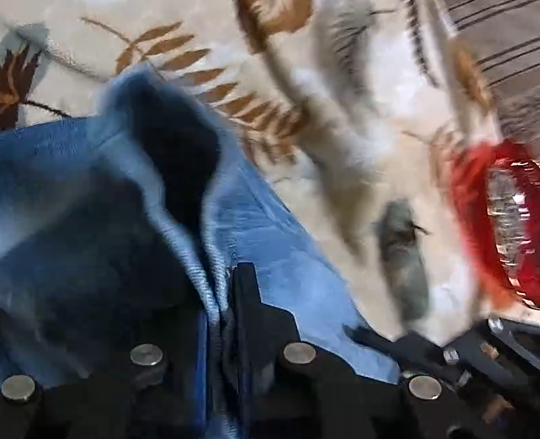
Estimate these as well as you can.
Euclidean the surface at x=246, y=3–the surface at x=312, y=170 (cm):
17.6
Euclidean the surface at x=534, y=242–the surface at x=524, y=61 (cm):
26.0
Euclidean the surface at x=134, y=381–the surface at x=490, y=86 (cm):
60.9
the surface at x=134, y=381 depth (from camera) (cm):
7.0
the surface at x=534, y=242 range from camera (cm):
46.6
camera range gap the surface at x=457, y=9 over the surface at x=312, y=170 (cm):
22.1
